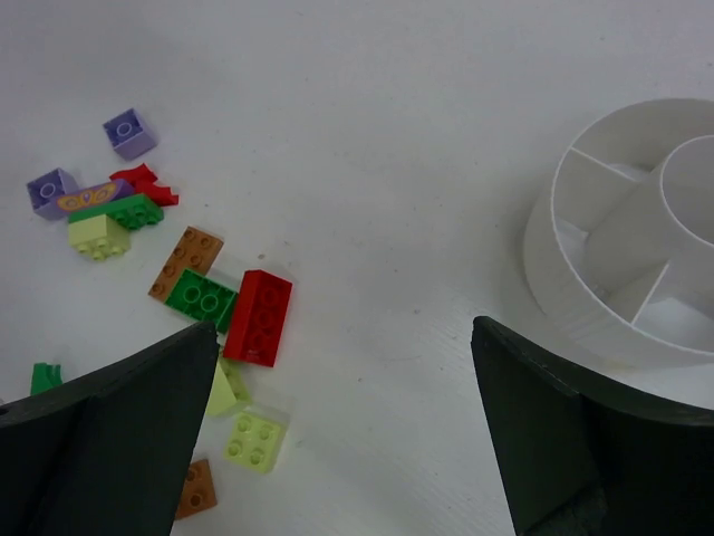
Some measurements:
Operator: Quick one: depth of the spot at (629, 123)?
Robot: 265 mm
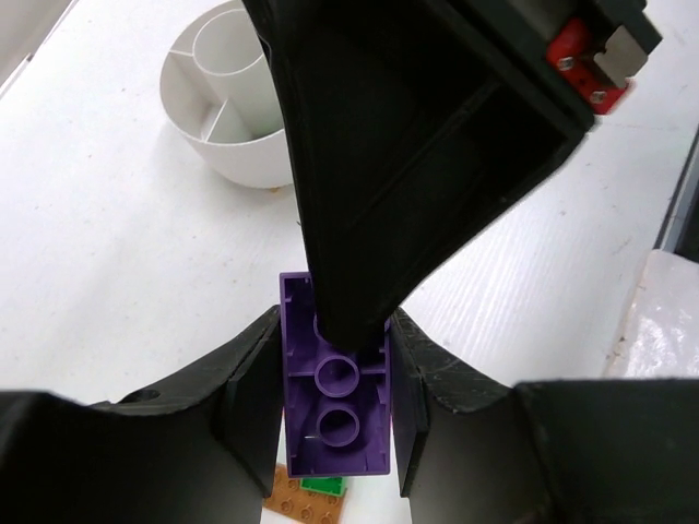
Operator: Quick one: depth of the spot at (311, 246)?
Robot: 110 mm
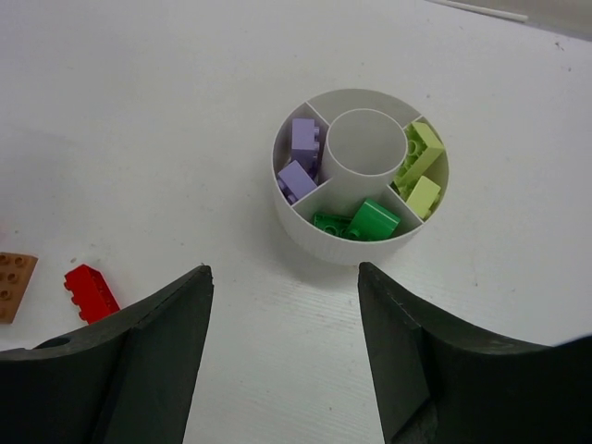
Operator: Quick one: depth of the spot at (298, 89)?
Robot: 443 mm
